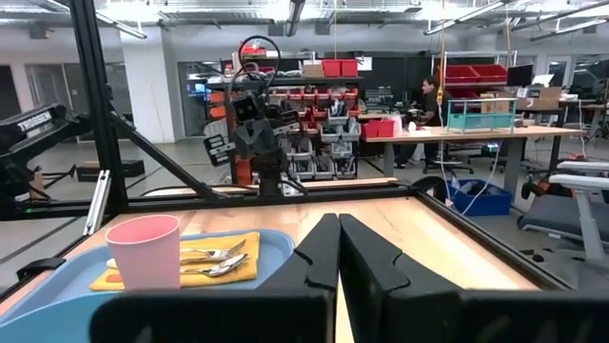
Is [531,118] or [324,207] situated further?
[531,118]

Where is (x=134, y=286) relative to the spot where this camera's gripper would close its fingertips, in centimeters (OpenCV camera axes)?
(-20.6, 11.0, 23.9)

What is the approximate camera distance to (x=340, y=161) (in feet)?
7.788

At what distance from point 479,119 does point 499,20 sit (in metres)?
3.325

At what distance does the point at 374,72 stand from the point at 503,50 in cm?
230.6

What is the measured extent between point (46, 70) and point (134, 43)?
126.2 centimetres

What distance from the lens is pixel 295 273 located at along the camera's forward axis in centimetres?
6.4

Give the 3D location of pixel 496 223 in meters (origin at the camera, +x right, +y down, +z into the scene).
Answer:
(1.555, 0.410, 2.494)

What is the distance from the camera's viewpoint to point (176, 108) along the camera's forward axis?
491.3cm

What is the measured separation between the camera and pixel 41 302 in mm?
385

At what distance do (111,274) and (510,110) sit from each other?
9.803 feet

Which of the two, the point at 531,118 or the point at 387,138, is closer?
the point at 387,138

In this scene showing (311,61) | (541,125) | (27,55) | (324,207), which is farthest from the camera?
(27,55)

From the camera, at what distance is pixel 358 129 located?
2304 mm

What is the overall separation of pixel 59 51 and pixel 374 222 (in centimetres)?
555.9

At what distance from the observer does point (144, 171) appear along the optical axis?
3699mm

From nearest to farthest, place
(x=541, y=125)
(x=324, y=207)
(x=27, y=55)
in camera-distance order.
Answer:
1. (x=324, y=207)
2. (x=541, y=125)
3. (x=27, y=55)

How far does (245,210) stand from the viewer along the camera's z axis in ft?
2.369

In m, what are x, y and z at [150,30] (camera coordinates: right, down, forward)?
(-2.344, -2.164, 4.622)

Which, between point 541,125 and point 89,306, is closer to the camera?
point 89,306

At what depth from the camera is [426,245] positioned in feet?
1.734

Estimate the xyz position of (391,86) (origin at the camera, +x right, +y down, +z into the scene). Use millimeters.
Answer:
(1170, -1183, 4189)

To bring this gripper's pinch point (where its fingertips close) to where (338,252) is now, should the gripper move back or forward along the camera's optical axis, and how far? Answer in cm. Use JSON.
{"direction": "back", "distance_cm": 3.3}

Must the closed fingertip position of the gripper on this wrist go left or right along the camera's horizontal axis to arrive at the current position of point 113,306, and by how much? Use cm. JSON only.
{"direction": "left", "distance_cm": 3.2}

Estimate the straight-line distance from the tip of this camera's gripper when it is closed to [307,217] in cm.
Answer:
56.5

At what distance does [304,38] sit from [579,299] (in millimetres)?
5165

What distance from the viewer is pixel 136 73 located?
185.94 inches
